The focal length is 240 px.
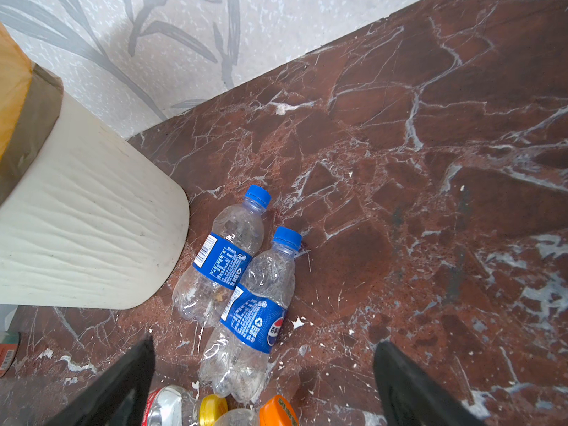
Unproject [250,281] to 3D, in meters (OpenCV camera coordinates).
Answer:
(-0.037, 0.069, 0.255)

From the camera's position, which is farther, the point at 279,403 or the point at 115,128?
the point at 115,128

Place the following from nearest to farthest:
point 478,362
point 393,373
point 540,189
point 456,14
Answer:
point 393,373 → point 478,362 → point 540,189 → point 456,14

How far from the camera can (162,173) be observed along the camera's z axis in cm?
35.9

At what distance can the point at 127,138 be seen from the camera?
595 mm

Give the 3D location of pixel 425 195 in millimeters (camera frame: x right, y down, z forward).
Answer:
(135, -16, 247)

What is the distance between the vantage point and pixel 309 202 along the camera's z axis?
0.30m

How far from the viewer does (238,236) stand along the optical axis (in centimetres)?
26.0

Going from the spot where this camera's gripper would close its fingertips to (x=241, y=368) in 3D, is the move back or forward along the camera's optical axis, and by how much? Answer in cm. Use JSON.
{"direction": "forward", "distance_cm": 11.4}

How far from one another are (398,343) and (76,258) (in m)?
0.32

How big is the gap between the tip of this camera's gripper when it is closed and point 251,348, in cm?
13.4

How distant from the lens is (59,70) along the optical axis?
467mm

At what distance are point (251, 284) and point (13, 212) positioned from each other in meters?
0.22

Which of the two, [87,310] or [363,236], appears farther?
[87,310]

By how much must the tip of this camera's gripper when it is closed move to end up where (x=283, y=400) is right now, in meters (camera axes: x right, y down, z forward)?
(0.009, 0.095, 0.106)

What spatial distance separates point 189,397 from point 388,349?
0.848ft

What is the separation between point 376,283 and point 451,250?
0.219ft

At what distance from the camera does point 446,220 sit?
232 mm

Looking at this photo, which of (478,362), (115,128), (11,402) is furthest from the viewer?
(115,128)

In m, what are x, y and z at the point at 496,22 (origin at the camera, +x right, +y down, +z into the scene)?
(0.230, -0.196, 0.291)

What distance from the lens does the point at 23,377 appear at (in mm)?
392

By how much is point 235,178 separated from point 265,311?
0.21m

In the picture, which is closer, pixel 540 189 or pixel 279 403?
pixel 279 403

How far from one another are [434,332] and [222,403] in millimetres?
202

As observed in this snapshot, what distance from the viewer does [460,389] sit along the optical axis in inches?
7.30

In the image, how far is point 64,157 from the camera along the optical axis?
8.24 inches

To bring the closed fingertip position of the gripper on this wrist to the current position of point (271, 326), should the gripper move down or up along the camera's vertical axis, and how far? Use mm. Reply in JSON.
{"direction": "down", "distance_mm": 46}
